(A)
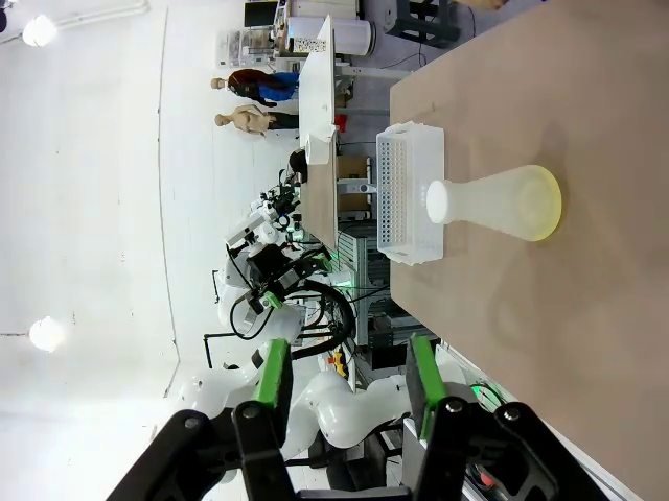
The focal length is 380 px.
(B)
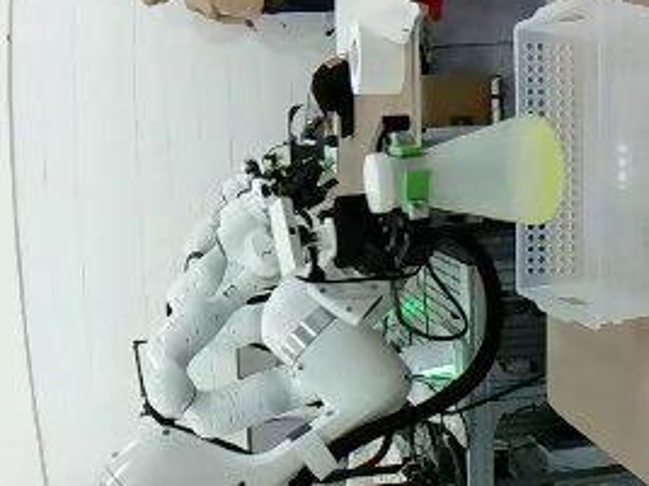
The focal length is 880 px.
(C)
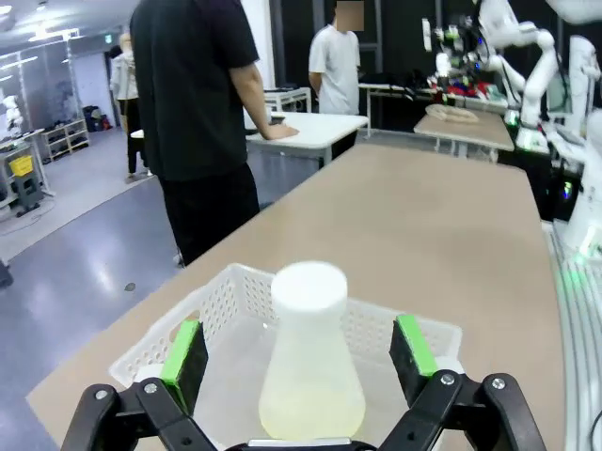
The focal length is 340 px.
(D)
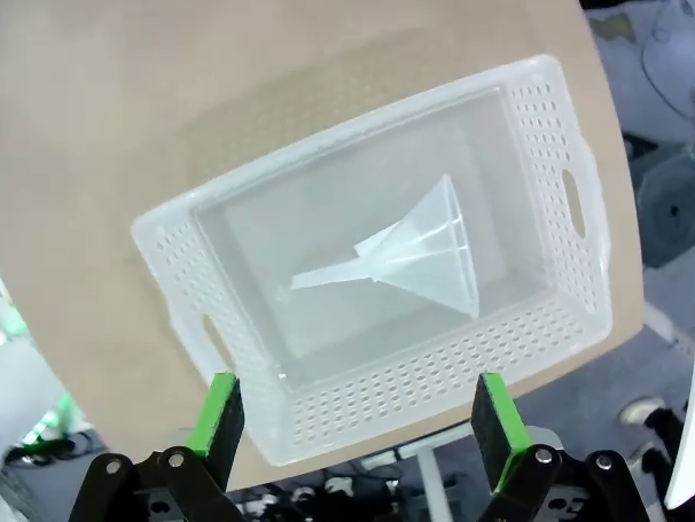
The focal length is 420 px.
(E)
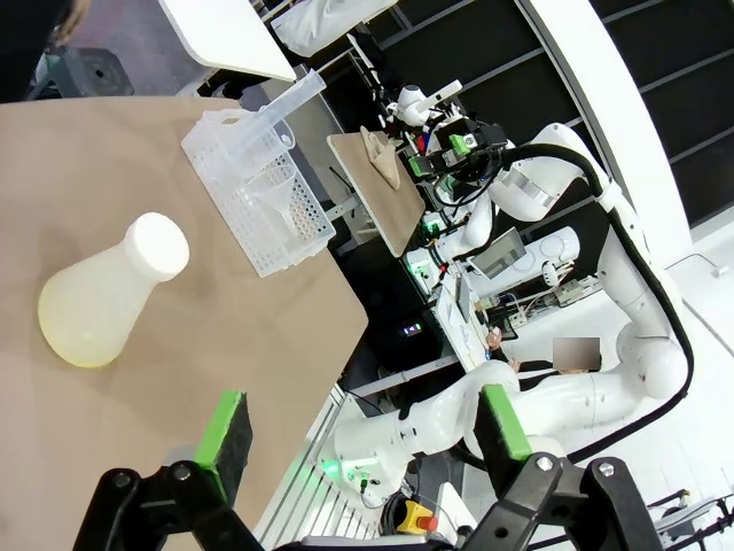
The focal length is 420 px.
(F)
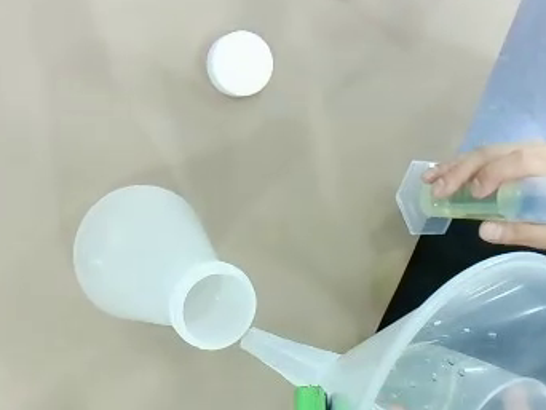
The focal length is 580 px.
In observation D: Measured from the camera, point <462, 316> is 14 inches away.
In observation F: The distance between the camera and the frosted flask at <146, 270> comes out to 13 inches.
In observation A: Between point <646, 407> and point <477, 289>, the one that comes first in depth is point <646, 407>.
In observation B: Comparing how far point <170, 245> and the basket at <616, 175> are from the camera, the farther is point <170, 245>.
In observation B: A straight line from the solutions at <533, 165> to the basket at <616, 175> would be 4 inches long.
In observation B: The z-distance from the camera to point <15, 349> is 170 inches.
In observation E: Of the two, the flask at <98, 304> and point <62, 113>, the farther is point <62, 113>.
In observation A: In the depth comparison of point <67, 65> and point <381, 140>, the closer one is point <381, 140>.
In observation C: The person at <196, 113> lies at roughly 36 inches from the camera.
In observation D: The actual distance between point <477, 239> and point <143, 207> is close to 11 inches.
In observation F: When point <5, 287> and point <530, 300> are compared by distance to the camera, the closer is point <530, 300>.
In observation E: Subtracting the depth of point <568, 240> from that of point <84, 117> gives -147 inches.
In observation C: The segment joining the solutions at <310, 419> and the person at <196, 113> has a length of 35 inches.
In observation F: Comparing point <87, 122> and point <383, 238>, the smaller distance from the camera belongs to point <87, 122>.
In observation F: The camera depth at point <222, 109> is 19 inches.
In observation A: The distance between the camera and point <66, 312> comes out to 150 inches.
